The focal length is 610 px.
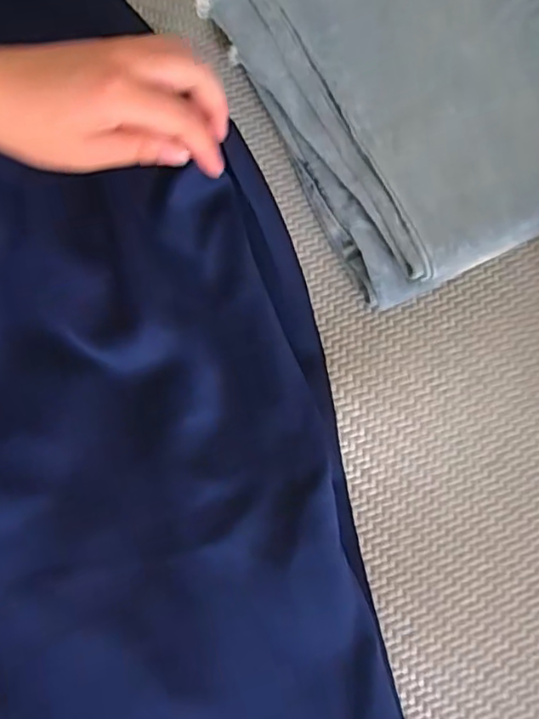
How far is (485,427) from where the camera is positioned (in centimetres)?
39.8

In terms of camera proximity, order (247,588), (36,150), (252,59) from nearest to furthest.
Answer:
(36,150) → (247,588) → (252,59)

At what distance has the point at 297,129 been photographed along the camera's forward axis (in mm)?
394

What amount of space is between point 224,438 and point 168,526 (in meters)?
0.06

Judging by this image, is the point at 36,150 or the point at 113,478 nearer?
the point at 36,150

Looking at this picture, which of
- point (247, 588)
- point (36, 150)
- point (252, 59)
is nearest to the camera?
point (36, 150)

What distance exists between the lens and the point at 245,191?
38.4cm

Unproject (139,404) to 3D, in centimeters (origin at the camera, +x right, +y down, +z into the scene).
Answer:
(-8.3, 2.6, 38.3)

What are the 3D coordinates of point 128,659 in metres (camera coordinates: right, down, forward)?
(-0.079, 0.165, 0.350)

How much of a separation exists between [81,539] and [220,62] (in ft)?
1.08

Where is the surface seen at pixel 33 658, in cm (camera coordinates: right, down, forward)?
(-13.2, 16.4, 34.6)

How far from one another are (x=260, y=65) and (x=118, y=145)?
5.30 inches

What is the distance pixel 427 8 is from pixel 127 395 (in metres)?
0.32

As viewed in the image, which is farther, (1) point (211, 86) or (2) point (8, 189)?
(2) point (8, 189)

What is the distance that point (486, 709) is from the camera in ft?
1.23

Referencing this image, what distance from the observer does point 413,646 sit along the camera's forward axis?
37.5 cm

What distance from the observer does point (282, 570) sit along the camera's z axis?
35.3 centimetres

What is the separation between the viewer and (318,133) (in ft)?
1.28

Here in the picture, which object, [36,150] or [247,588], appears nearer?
[36,150]

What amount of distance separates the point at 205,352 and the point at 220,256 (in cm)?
6.1

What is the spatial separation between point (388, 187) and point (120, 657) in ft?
1.03

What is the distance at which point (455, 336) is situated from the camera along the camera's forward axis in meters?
0.40

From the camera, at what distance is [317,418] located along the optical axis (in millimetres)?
367
